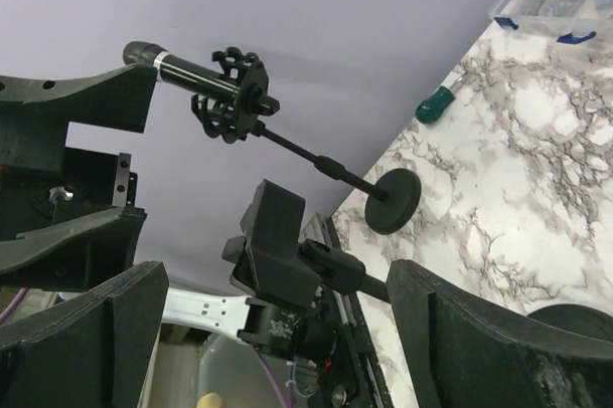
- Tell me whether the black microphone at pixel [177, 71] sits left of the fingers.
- Yes
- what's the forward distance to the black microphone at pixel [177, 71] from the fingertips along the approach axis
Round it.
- 14 inches
